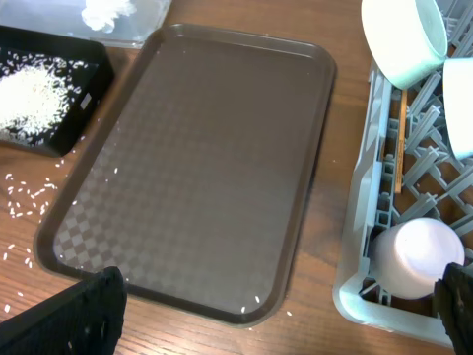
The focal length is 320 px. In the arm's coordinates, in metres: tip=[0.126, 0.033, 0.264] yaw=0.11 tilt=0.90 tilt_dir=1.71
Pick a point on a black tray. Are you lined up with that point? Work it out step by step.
Black tray: at (187, 185)
Spot straight below the gripper: (284, 325)
Offset right in the picture ≈ -0.122 m
Offset up in the picture ≈ 0.159 m
Picture right, in the arm's axes = (cos(yaw), sin(yaw)) = (cos(0.11), sin(0.11)) = (0.994, 0.110)
Picture up, in the arm's axes = (-sin(yaw), cos(yaw)) = (-0.110, 0.994)
Move = offset right × picture right + offset up × picture up = -0.122 × (0.994, 0.110) + 0.159 × (-0.110, 0.994) = (-0.139, 0.145) m
New position = tip + move = (0.126, 0.033) + (-0.139, 0.145) = (-0.013, 0.178) m
Distance to move = √((-0.139)² + 0.145²) = 0.201 m
Lined up (within 0.02 m)? 0.201 ≥ 0.02, so no
